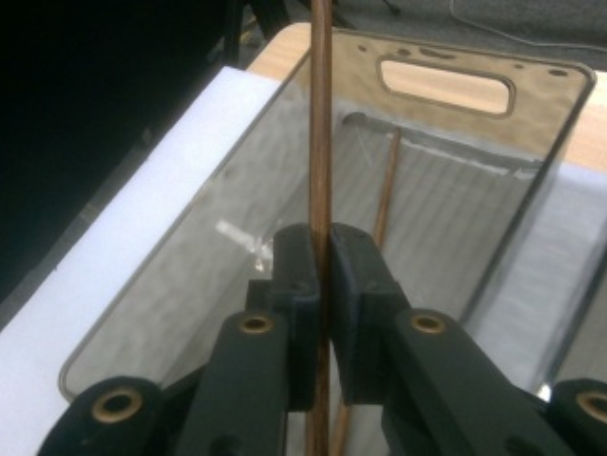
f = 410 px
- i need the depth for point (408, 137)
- 29.5 centimeters
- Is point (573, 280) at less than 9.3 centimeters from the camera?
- Nope
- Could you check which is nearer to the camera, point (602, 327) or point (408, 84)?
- Point (602, 327)
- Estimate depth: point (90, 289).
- 32.3 centimeters
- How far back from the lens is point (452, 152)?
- 27.9 centimeters
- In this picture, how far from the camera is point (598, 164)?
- 25.6 centimeters
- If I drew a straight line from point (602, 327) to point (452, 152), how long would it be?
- 13.0 centimeters
